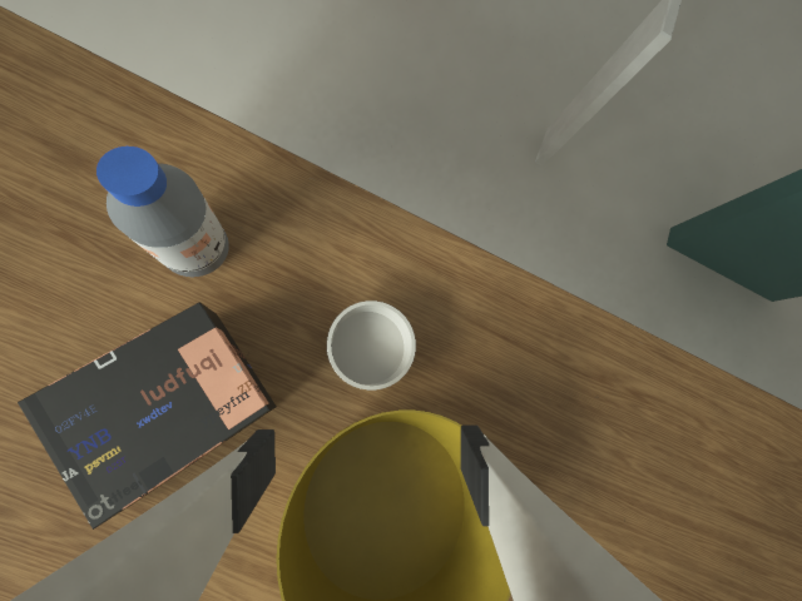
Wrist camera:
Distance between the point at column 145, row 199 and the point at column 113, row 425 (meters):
0.14 m
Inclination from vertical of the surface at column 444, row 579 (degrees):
13°
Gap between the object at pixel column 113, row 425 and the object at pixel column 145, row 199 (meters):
0.04 m
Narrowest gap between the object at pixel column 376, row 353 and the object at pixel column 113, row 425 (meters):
0.05 m
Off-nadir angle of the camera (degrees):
17°
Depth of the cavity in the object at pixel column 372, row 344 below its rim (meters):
0.02 m
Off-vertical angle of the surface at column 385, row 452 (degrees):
90°
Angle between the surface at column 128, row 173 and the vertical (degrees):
90°
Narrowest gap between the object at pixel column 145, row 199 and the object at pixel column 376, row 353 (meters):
0.11 m
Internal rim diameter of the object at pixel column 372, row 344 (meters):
0.07 m
